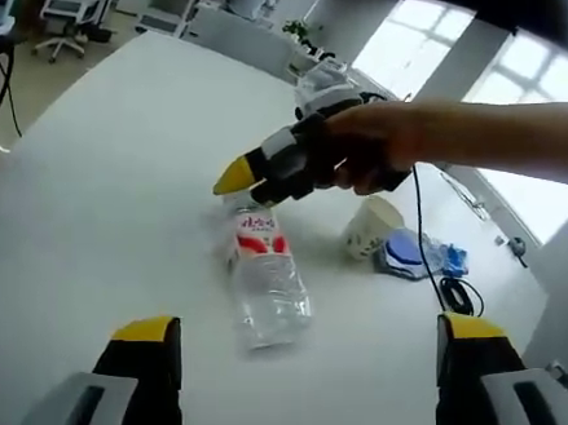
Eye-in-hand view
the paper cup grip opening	5.5 cm.
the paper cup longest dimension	9.1 cm.
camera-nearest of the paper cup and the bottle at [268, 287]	The bottle.
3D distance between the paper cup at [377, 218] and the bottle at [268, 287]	18.1 cm.
